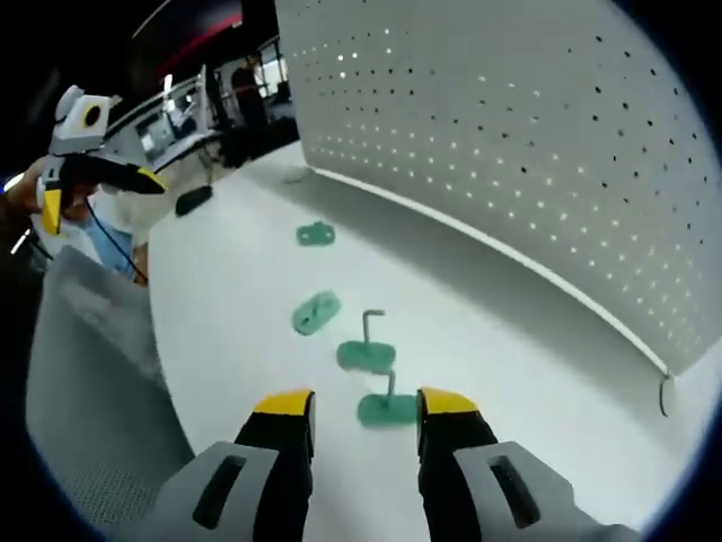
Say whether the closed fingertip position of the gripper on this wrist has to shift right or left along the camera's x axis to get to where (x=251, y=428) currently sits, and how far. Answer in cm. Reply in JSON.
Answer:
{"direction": "left", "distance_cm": 5.3}

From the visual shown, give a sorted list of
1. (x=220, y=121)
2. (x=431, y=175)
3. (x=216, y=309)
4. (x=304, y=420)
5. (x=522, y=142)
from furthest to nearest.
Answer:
(x=220, y=121)
(x=431, y=175)
(x=216, y=309)
(x=522, y=142)
(x=304, y=420)

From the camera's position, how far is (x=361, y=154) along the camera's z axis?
0.998 feet

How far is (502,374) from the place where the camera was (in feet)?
0.511

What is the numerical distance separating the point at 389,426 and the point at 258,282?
191 millimetres

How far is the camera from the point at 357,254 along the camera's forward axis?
0.838 ft

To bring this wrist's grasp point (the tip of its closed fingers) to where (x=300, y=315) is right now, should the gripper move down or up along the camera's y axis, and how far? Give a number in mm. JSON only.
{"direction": "up", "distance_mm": 23}

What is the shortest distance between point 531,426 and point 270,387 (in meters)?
0.208

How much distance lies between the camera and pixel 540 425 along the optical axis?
121 millimetres

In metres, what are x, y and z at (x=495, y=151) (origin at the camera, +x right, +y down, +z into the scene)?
(0.122, -0.119, 0.176)

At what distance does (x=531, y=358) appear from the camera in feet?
0.522

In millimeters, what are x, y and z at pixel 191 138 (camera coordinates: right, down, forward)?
(-670, -543, 616)

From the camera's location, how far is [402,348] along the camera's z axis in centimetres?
18.2

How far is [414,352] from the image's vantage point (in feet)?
0.586

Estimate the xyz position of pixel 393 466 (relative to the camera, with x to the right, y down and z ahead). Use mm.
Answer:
(19, 125, 123)

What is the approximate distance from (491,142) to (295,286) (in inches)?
9.37

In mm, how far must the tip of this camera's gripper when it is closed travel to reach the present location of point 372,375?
45

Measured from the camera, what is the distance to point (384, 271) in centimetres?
23.6

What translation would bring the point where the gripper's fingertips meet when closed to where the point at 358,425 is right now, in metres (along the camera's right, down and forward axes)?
(-0.016, 0.047, 0.018)

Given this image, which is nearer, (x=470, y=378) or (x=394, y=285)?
(x=470, y=378)

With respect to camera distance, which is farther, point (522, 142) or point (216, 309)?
point (216, 309)

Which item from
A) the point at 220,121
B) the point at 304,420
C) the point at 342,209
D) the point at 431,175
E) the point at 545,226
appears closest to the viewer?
the point at 304,420

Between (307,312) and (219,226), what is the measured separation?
0.835 feet

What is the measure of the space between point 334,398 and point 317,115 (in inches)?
14.86

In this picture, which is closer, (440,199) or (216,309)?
(216,309)

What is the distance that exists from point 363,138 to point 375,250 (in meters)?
0.160

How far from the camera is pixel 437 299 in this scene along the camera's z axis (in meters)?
0.209
